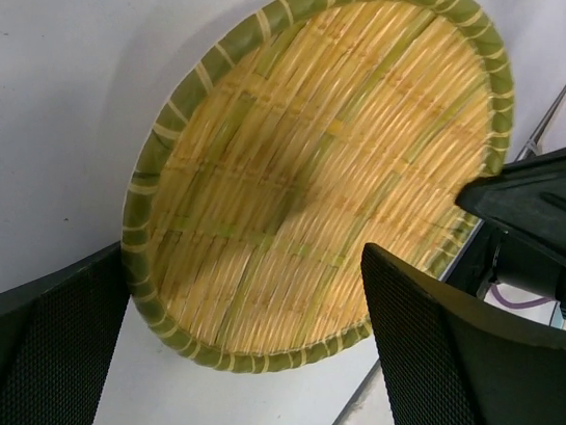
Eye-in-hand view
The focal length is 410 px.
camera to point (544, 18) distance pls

36.0 cm

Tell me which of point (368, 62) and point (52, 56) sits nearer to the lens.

point (52, 56)

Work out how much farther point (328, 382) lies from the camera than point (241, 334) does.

8.7 cm

